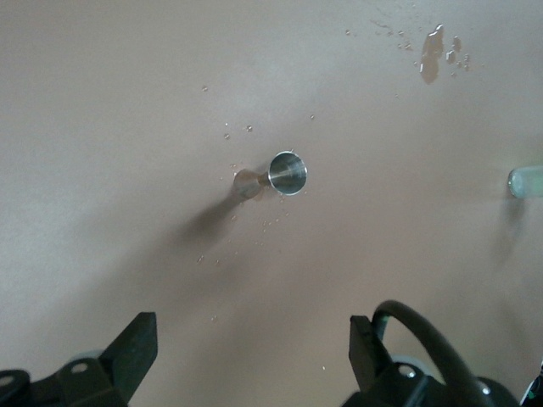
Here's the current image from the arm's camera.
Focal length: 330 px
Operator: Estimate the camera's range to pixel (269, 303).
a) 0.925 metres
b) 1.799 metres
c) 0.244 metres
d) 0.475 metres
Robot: d
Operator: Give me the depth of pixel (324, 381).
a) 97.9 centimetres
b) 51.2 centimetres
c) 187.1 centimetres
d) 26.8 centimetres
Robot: b
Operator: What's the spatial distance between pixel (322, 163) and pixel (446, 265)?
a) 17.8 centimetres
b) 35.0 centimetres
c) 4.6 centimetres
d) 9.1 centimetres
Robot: b
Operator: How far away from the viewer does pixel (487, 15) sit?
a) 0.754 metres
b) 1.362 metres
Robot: a
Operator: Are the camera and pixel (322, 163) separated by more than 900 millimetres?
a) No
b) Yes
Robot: a
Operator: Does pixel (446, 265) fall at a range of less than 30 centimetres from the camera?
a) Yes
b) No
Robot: b
